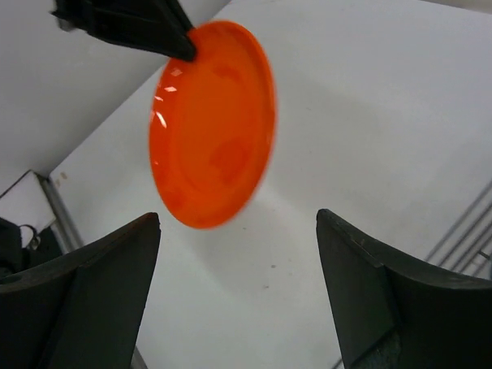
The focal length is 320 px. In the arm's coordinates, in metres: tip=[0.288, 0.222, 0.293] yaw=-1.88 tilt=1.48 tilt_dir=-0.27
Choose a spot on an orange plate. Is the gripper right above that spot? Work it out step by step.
Orange plate: pixel (212, 116)
Going straight down, the gripper lands at: (330, 320)
Gap right in the picture ≈ -0.035 m
Gap up in the picture ≈ 0.105 m
Picture right, in the arm's axes = (cos(yaw), sin(yaw)) = (cos(-1.88), sin(-1.88)) = (-0.304, -0.953)
Picture up, in the arm's axes = (-sin(yaw), cos(yaw)) = (0.953, -0.304)
Move = gap right × picture right + gap up × picture up = -0.035 × (-0.304, -0.953) + 0.105 × (0.953, -0.304) = (0.111, 0.001) m
Target = tip + move = (0.288, 0.222) + (0.111, 0.001) = (0.399, 0.223) m
Length of the move = √(0.111² + 0.001²) = 0.111 m
Lined up (within 0.02 m)? 0.111 ≥ 0.02, so no
